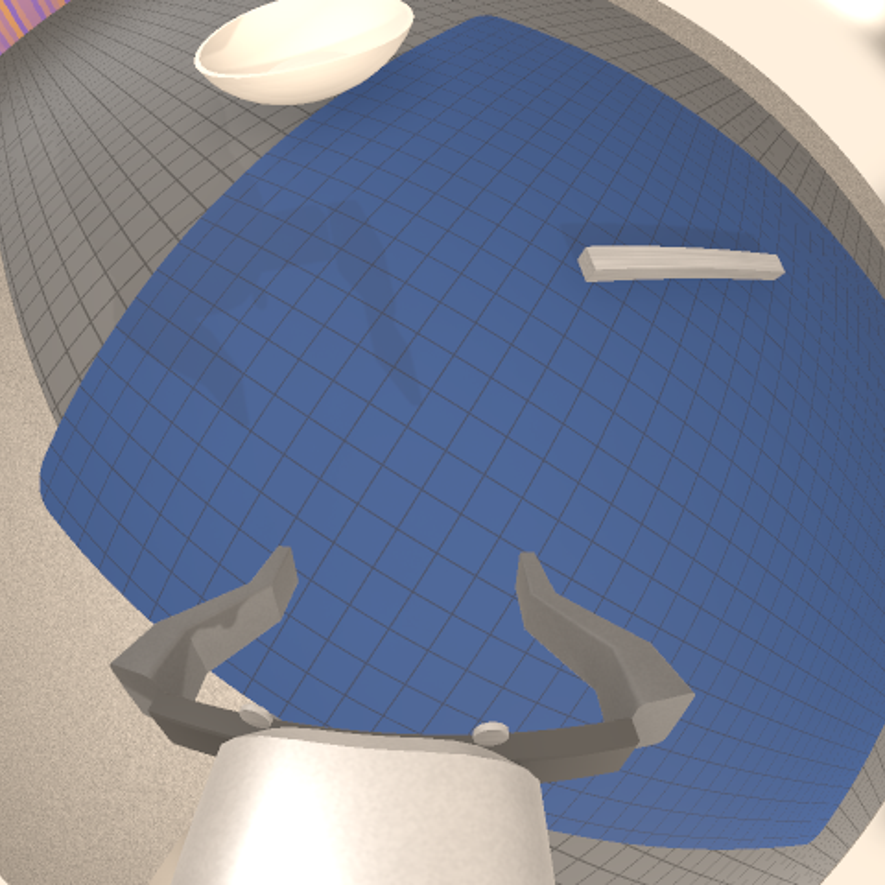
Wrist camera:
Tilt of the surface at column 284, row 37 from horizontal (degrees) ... 51°
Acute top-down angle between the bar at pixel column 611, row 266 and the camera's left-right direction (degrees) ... 12°
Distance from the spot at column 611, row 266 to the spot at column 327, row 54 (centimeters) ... 23cm
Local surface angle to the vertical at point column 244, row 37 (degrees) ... 27°
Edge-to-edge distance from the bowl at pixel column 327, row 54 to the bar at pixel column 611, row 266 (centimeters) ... 14cm
